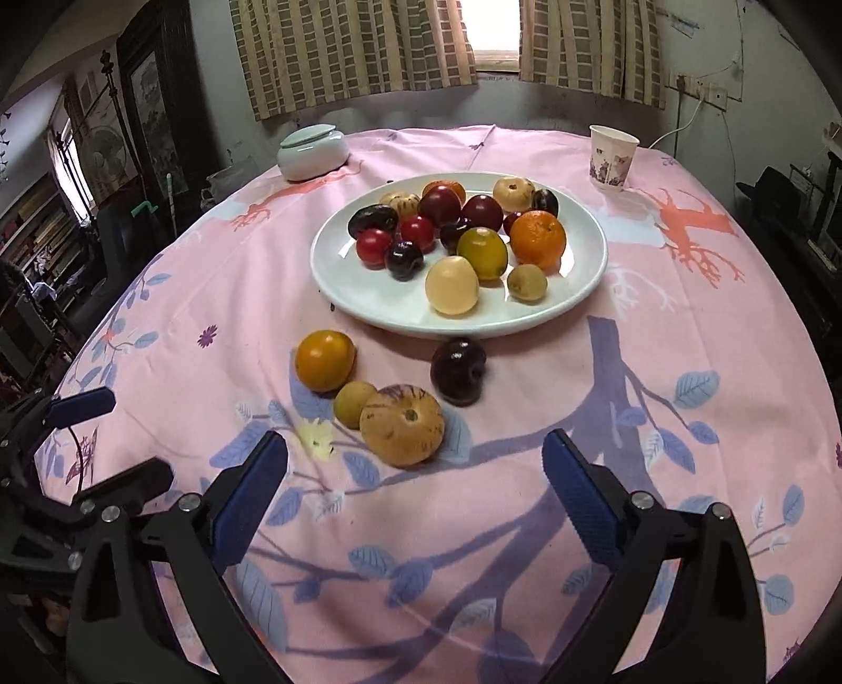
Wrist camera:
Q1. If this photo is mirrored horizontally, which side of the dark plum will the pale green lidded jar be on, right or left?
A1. right

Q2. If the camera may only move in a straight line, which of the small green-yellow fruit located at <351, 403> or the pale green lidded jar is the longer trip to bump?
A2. the pale green lidded jar

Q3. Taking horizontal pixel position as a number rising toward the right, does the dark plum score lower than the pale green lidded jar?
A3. no

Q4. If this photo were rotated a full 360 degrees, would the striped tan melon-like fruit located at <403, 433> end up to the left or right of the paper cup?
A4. left

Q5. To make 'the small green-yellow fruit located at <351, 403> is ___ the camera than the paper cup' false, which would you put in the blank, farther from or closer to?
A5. farther from

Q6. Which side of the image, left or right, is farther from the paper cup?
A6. left

